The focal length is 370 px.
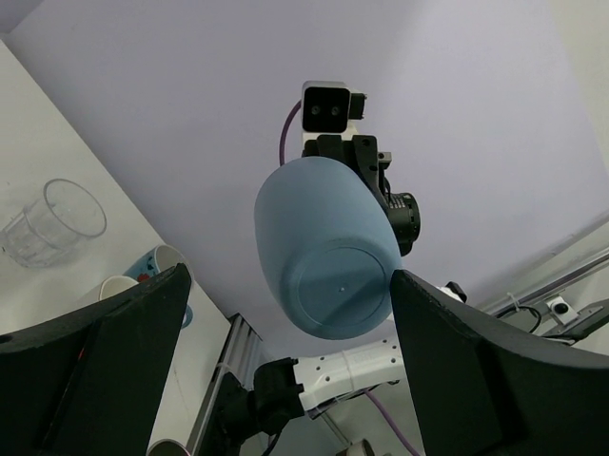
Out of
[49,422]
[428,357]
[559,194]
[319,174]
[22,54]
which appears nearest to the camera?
[49,422]

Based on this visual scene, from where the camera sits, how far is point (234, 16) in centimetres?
67.7

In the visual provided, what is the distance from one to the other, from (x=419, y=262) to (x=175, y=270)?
0.766 m

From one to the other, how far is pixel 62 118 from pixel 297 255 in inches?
28.45

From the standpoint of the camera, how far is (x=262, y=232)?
18.2 cm

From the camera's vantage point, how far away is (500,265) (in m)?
0.843

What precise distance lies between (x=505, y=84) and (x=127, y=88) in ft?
2.419

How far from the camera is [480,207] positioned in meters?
0.800

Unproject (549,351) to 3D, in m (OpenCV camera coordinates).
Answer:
(0.047, 0.023, 0.070)

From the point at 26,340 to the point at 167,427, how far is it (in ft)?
1.662

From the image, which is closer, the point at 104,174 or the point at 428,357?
the point at 428,357

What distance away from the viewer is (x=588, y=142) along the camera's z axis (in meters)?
0.764

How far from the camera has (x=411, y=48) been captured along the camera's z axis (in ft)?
2.296

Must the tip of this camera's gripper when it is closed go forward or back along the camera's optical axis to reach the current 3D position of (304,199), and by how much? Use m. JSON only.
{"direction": "forward", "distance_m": 0.024}

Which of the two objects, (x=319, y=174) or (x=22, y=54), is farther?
(x=22, y=54)

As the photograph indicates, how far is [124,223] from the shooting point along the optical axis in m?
0.669

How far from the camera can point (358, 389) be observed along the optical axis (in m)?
0.554

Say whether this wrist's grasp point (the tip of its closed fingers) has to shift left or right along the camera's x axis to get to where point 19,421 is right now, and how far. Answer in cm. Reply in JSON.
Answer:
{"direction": "left", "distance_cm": 4.3}

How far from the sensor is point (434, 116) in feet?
2.426

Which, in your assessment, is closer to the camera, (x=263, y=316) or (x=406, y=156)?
(x=406, y=156)

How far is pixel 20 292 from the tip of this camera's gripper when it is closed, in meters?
0.418

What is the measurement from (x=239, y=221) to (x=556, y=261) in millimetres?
720

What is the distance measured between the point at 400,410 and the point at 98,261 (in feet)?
2.673

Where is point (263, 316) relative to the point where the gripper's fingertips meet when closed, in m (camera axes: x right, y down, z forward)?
(-0.087, 0.184, 0.719)

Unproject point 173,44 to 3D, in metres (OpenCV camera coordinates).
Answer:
(-0.242, -0.348, 0.690)

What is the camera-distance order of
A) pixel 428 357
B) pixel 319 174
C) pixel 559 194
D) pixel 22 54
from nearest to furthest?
pixel 428 357 → pixel 319 174 → pixel 22 54 → pixel 559 194

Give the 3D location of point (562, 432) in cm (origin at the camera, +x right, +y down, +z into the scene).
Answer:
(3.9, 3.1, 5.6)
